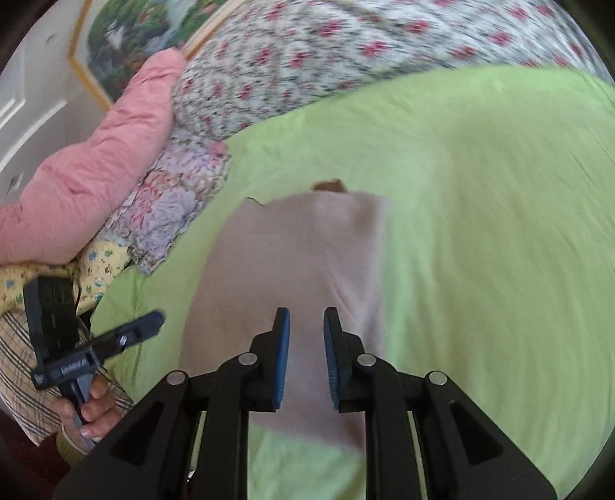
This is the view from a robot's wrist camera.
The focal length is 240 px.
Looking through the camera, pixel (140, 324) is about 16.5 cm away.
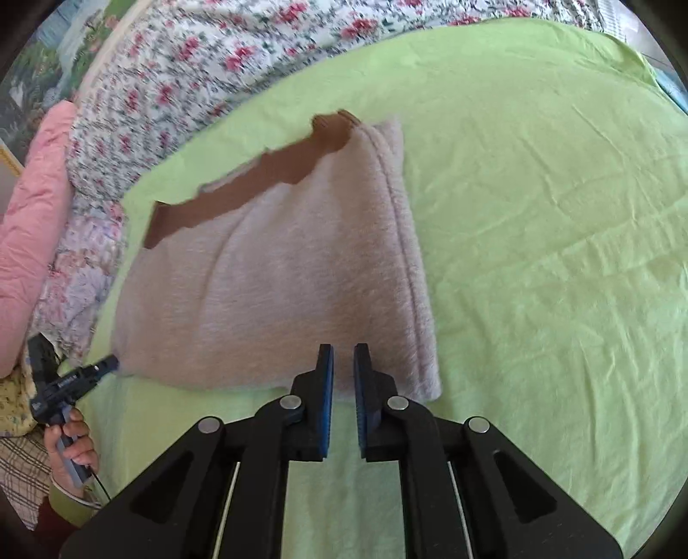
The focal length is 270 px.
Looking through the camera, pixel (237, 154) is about 36.6 cm away.
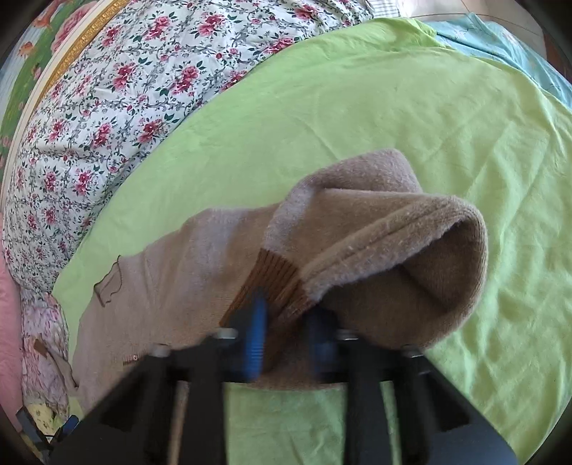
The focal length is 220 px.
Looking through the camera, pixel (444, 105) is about 14.7 cm away.
